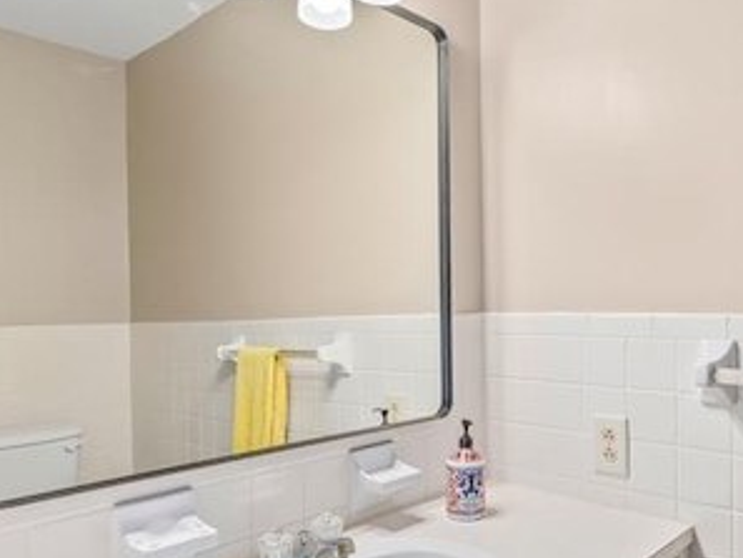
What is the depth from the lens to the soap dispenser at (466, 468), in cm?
126.5
